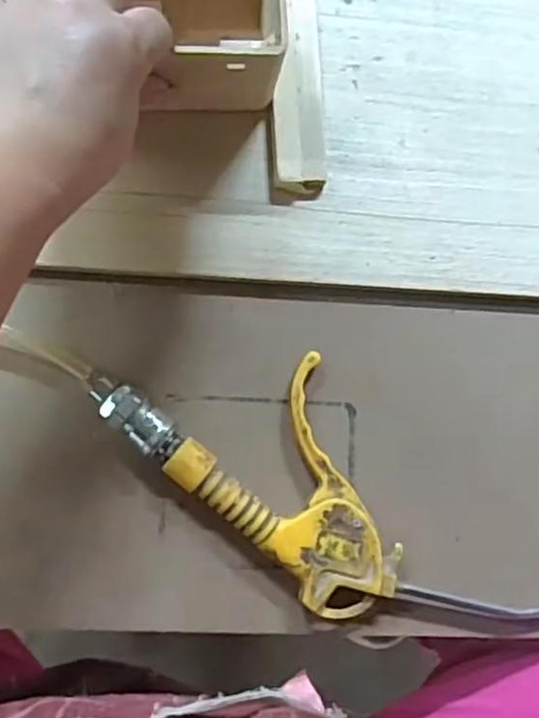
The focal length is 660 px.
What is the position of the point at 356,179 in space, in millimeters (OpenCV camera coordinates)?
(47, -97, 357)

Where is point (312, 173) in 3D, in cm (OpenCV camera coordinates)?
(2.2, -9.7, 34.4)

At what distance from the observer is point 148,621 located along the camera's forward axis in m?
0.322

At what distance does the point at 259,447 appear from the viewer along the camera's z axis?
0.344m

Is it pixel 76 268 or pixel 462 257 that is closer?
pixel 76 268

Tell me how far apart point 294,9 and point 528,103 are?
0.141m

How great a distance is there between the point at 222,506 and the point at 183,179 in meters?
0.167

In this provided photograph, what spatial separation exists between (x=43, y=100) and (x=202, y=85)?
95mm

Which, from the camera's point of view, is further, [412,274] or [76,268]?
[412,274]

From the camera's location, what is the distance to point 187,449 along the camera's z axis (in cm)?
31.5

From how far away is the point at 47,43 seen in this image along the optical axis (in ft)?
0.814

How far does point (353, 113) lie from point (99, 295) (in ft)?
0.553

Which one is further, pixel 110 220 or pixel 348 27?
pixel 348 27

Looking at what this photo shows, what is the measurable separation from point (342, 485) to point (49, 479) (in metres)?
0.146

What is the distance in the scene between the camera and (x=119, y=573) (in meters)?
0.324

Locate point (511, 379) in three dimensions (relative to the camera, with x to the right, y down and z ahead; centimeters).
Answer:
(13.2, 1.1, 36.7)

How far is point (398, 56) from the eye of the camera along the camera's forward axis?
0.368 m

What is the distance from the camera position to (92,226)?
0.324 meters

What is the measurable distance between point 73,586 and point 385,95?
12.04 inches

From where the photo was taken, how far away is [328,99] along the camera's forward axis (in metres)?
0.360

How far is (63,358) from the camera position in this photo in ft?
1.057
